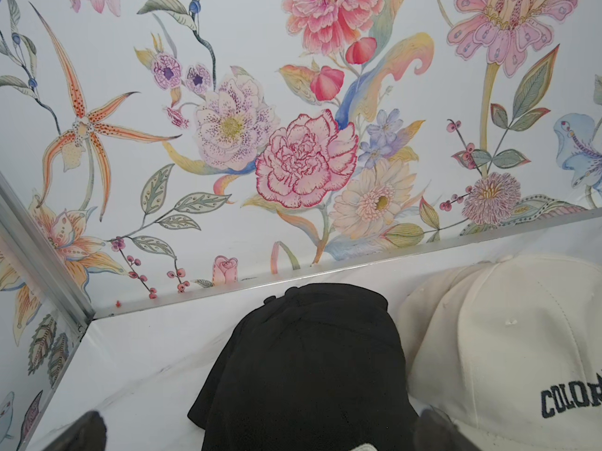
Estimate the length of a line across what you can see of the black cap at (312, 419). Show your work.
Real size ≈ 17.0 cm
Edges: (204, 437), (409, 404)
Apparent size = sqrt((409 - 204)^2 + (437 - 404)^2) = 208 px
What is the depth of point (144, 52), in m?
0.388
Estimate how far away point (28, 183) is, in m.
0.462
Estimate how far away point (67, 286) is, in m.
0.542
